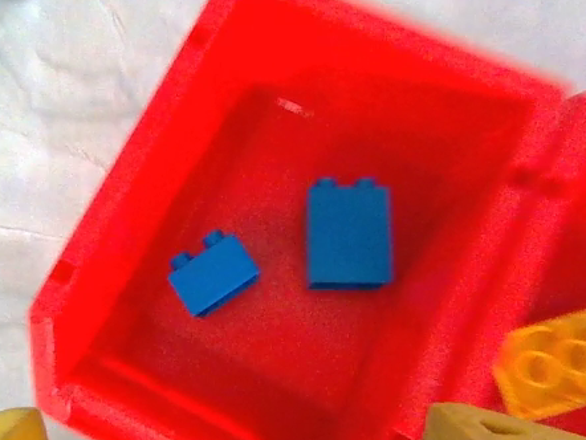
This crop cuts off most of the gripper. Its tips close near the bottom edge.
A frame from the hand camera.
In the eye-in-hand camera, the up/down gap between the gripper's aim and the bright red plastic bin seen at (x=139, y=171) is 18 millimeters up.
Moving straight along its axis, the tool tip reaches the level of the yellow brick seen at (x=577, y=363) after 88 millimeters.
The approach-axis offset between the TCP and the bright red plastic bin seen at (x=139, y=171) is 92 millimeters.
For the fingers to line up with the bright red plastic bin seen at (x=139, y=171), the hand should shift 30 millimeters to the left.
The left-right offset of the yellow brick seen at (x=577, y=363) with respect to the end effector is 132 millimeters to the right.
